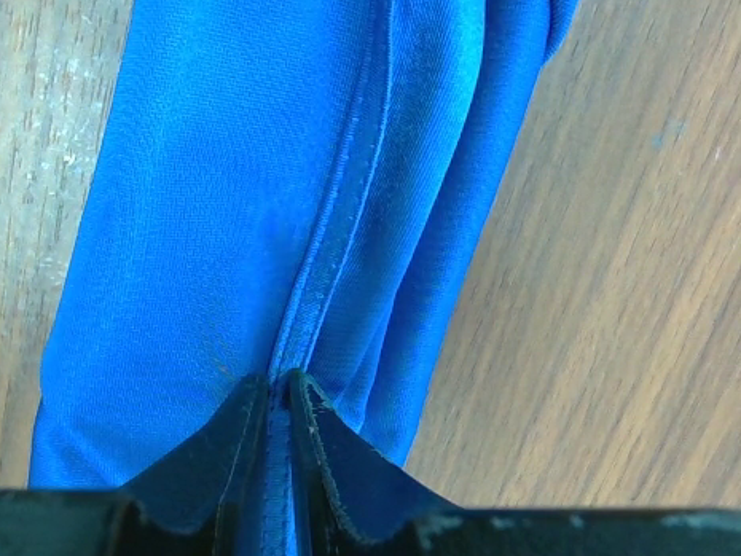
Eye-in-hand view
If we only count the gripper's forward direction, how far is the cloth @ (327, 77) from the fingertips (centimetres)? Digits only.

3.5

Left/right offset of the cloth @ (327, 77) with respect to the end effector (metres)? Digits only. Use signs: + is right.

+0.011

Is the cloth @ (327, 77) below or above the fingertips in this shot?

above

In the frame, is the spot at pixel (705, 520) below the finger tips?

yes

